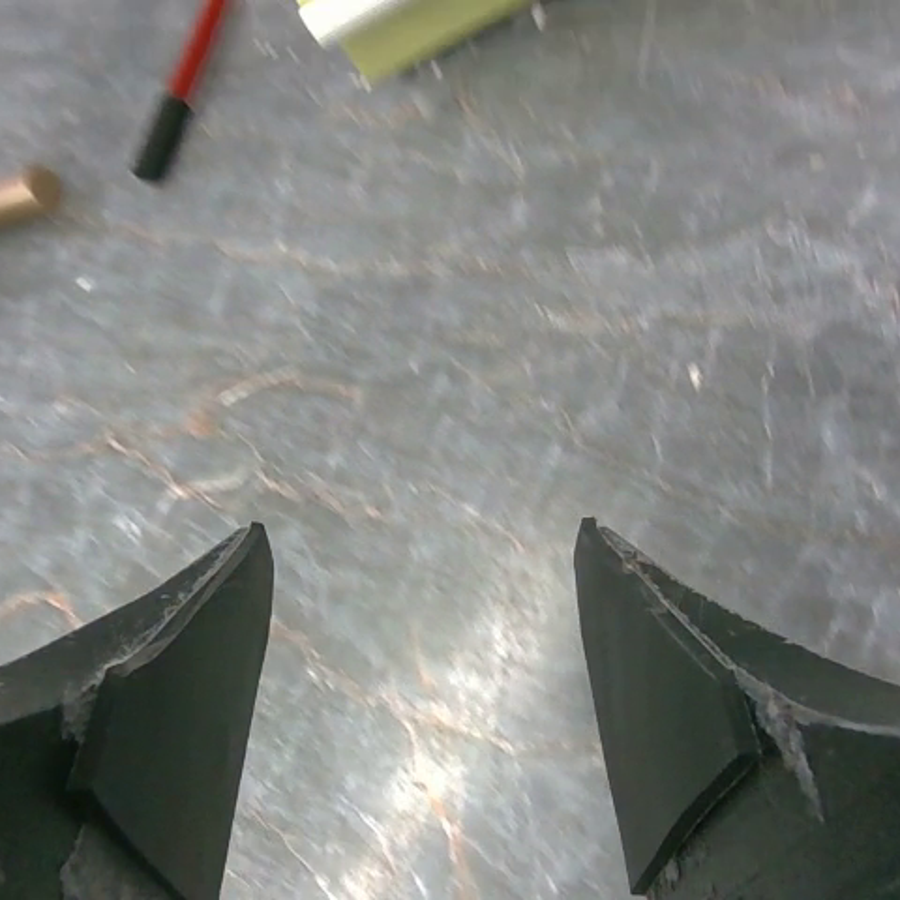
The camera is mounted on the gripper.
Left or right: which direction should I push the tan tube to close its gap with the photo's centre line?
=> right
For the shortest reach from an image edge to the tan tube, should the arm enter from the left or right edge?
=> left
